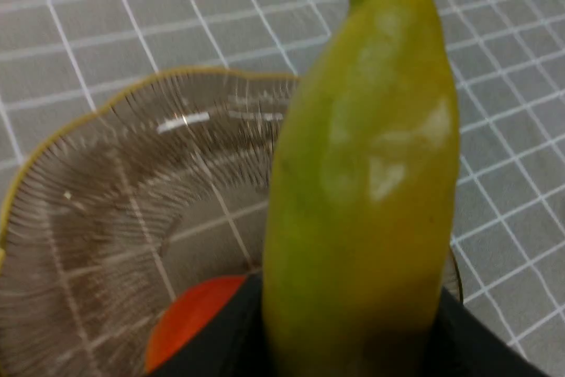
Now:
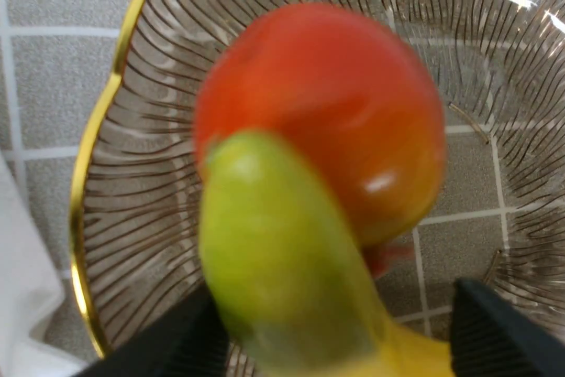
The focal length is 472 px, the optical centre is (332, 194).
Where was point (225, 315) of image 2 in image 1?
on the gripper
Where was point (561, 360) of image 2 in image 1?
on the gripper
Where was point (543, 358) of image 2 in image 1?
on the gripper
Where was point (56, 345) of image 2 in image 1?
out of view
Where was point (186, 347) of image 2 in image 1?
on the gripper
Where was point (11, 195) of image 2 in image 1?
out of view
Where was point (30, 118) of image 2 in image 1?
out of view
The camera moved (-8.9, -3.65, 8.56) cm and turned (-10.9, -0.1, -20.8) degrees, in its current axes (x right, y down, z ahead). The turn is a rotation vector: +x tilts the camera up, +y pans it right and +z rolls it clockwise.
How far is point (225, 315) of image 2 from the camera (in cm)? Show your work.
In image 1: it moves with the camera, so can't triangulate
Estimated depth: about 10.1 cm
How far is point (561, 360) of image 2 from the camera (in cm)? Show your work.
In image 1: it moves with the camera, so can't triangulate
Estimated depth: about 7.9 cm
